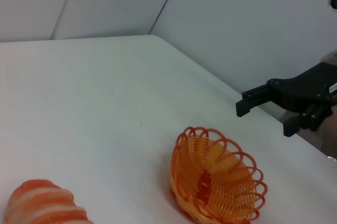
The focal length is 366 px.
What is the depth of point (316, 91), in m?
0.437
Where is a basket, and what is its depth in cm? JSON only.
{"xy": [235, 180], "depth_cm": 49.2}
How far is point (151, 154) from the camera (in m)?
0.489
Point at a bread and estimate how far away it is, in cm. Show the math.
Pixel: (51, 219)
Edge pixels: (3, 216), (86, 216)
Span in pixels = 86 - 3 = 83 px
Physical span ≈ 6.5 cm
Depth = focal length × physical span / span in pixels = 366 × 6.5 / 83 = 28.7 cm
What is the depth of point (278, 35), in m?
0.853
